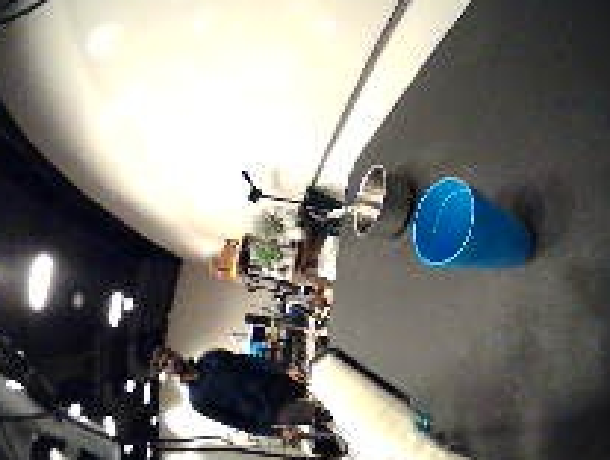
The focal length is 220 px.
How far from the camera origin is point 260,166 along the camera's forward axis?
1.345 m

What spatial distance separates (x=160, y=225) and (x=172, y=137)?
232.6 centimetres

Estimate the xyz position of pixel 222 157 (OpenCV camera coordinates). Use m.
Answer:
(-0.508, -0.434, 1.312)

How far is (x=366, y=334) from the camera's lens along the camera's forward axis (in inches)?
21.79

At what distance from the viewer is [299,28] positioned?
538 millimetres

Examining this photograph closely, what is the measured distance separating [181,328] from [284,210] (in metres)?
5.571

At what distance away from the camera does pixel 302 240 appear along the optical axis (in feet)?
6.226

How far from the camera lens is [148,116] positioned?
3.318ft

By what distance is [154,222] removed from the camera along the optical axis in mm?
2961

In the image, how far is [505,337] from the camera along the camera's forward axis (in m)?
0.189

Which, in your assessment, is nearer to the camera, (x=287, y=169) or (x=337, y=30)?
(x=337, y=30)

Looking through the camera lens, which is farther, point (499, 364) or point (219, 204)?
point (219, 204)

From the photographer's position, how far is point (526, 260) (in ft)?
0.616

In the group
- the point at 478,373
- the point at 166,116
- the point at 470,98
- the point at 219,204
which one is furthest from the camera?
the point at 219,204

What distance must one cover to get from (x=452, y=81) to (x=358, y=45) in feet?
1.103

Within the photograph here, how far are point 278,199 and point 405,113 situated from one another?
41.24 inches

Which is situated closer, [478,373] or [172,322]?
[478,373]

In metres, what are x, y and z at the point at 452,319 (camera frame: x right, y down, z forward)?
(0.223, 0.141, 0.287)

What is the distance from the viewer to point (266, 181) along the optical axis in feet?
4.936

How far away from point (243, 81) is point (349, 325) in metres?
0.977

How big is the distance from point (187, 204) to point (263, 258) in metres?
0.989

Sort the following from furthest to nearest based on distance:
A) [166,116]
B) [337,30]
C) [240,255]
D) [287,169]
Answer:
[240,255] > [287,169] > [166,116] > [337,30]

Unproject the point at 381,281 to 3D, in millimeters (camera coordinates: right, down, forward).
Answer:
(196, 135, 552)
